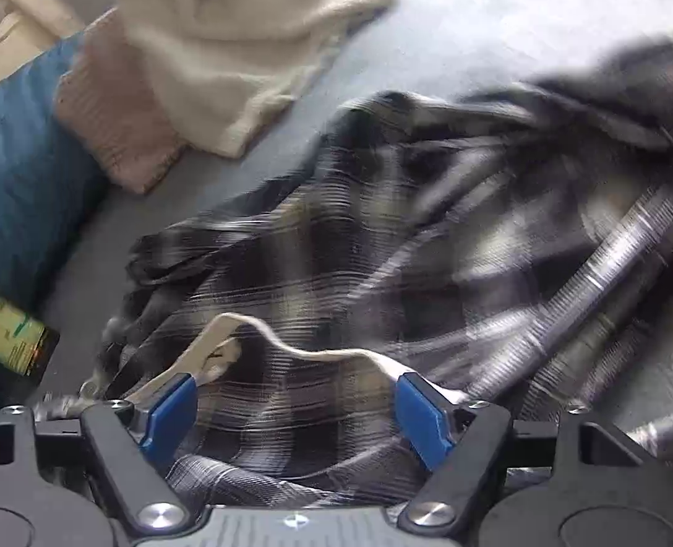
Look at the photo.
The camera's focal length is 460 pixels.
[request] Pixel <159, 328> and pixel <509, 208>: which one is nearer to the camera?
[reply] Pixel <509, 208>.
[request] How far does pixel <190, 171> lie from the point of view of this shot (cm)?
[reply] 46 cm.
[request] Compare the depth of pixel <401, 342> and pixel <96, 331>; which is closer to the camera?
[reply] Pixel <401, 342>.
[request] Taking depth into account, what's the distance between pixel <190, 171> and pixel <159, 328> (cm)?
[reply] 23 cm.
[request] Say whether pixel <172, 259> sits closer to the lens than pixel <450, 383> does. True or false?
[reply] False.
